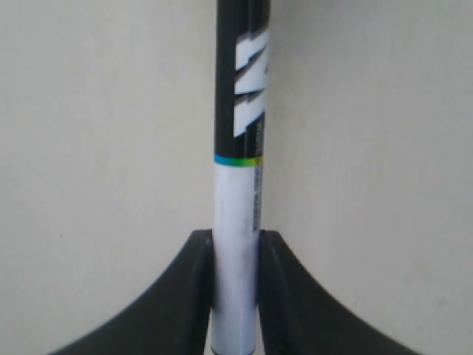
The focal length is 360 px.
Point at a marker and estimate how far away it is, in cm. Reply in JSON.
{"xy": [244, 18], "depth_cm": 8.8}
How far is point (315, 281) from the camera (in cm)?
8.7
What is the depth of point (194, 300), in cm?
7.7
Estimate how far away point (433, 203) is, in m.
0.135
